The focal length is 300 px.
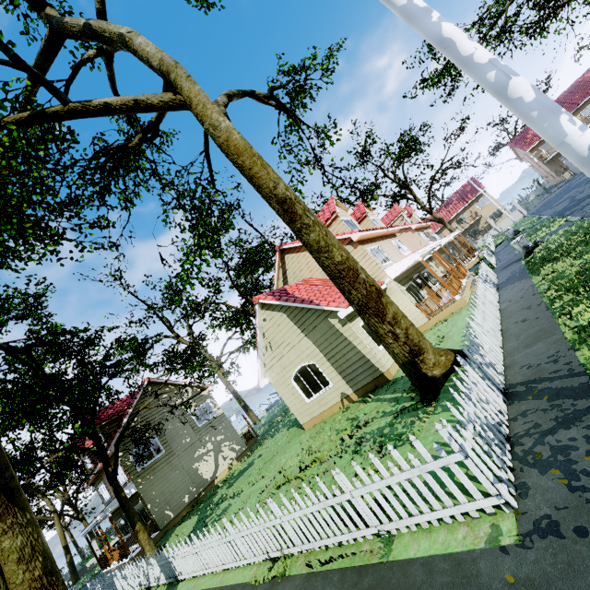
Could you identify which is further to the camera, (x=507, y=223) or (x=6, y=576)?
(x=507, y=223)

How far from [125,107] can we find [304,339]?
11.2 metres

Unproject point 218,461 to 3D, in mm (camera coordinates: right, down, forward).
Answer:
(-5897, 12903, 22875)

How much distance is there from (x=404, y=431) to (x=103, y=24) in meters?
16.4

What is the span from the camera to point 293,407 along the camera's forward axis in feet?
49.8

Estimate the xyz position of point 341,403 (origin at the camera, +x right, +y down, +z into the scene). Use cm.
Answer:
(213, 495, 1349)

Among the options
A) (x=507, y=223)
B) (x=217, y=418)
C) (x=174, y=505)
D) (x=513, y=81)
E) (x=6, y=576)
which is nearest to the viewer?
(x=513, y=81)

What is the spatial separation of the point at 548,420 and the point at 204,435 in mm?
24056

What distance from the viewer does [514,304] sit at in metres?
9.41

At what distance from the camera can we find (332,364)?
13273 mm

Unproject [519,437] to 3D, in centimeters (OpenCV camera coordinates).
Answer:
(318, 202, 418)

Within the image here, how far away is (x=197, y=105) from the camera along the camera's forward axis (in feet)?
31.0

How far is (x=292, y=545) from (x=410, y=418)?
3.75m

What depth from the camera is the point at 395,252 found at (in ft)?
64.9

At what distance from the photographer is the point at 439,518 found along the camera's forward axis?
399 cm

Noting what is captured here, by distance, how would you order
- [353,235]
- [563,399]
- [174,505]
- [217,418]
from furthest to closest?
[217,418], [174,505], [353,235], [563,399]

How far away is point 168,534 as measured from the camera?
17531 mm

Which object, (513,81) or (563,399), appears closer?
(513,81)

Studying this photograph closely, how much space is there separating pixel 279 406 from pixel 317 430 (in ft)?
117

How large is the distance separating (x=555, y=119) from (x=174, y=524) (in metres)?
25.2

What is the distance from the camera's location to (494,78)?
285 cm

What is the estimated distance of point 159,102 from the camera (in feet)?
32.5

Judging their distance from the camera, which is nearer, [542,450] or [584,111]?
[542,450]
